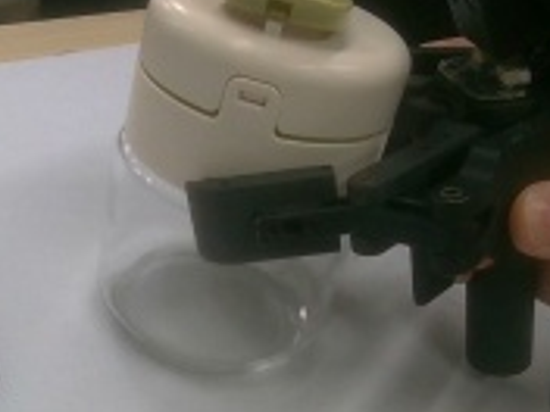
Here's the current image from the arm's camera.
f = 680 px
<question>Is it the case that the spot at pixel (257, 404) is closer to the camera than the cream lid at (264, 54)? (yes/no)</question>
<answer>No</answer>
